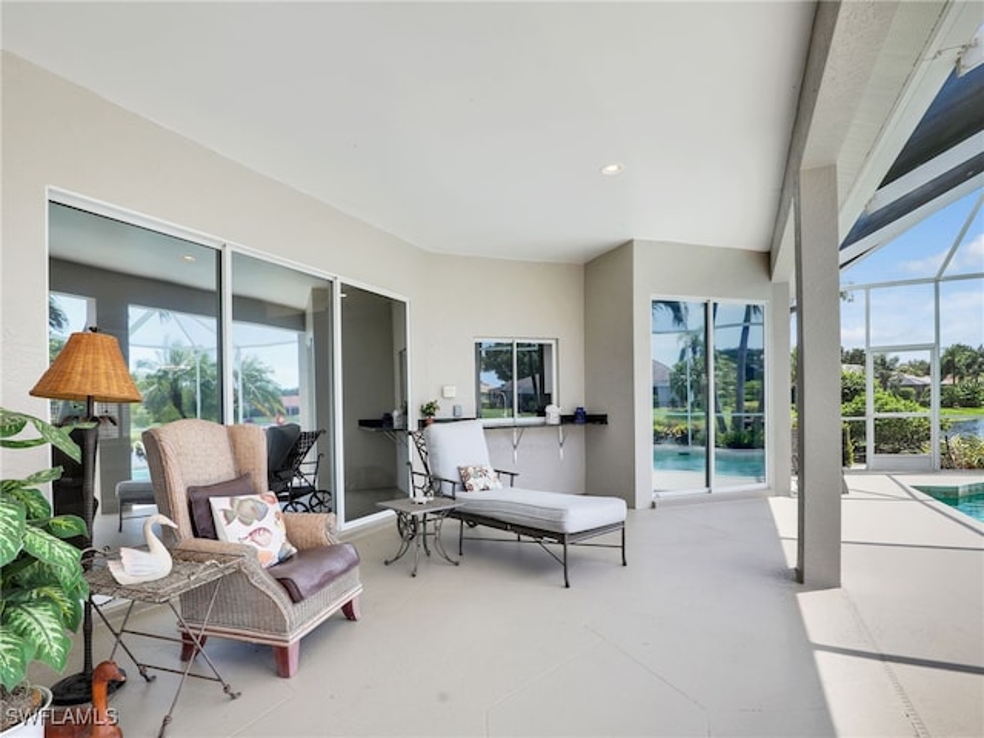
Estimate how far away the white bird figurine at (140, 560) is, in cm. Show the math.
Edge pixels: (176, 525), (121, 585)
Real size ≈ 32.5 cm
Size in the image = √((176 - 121)² + (585 - 525)²) = 81 px
Focal length ≈ 530 px
Distance = focal length · real size / size in the image = 530 · 32.5 / 81 = 212.7 cm
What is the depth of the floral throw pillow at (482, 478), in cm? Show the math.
Edge pixels: (460, 479), (499, 478)
Real size ≈ 34.2 cm
Size in the image = √((499 - 460)² + (479 - 478)²) = 39 px
Distance = focal length · real size / size in the image = 530 · 34.2 / 39 = 464.8 cm
